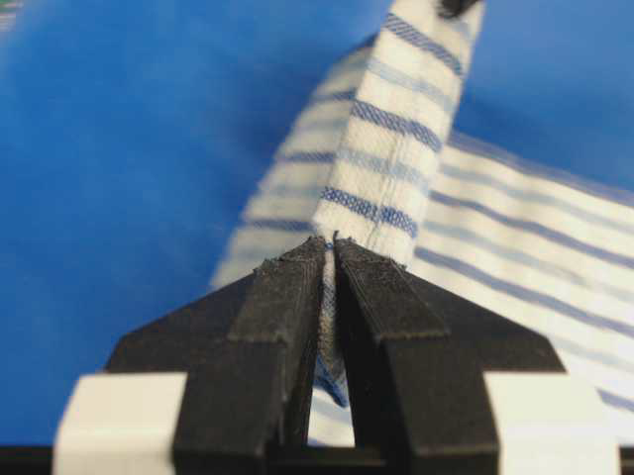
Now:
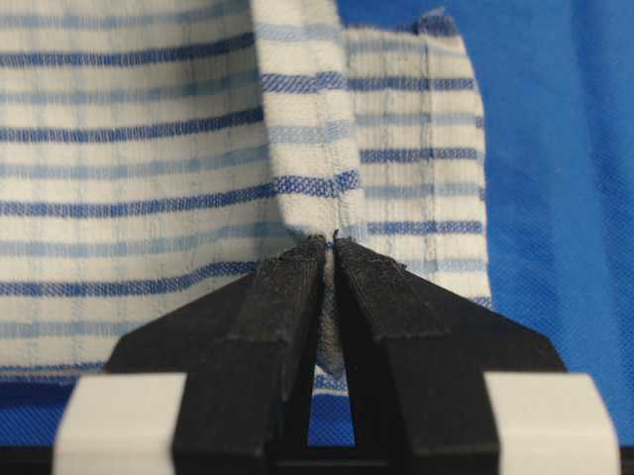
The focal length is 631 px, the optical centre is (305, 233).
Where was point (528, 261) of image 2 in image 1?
out of view
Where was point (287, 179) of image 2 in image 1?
moved
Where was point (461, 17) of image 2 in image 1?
out of view
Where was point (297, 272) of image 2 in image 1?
on the gripper
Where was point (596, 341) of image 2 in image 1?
out of view
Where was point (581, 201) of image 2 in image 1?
out of view
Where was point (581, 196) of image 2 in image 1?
out of view
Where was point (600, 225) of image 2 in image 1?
out of view
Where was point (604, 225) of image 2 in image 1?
out of view
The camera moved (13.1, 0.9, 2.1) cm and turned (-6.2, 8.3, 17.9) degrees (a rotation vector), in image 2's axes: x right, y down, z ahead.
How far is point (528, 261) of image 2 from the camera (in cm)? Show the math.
Match in image 1: out of view, so can't triangulate
Depth ~ 20.8 cm
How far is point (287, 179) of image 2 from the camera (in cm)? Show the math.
Match in image 1: it moved, so can't triangulate
Depth ~ 16.9 cm
